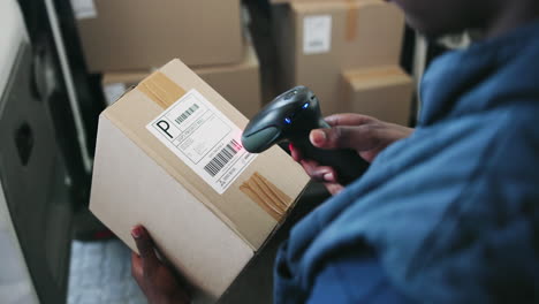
Does the width of the black barcode scanner at [297, 131] exceed 5 cm? Answer yes or no.
Yes
Tell me how far into the scene the black barcode scanner at [297, 131] sits, measured from the camera.
Approximately 99 cm.
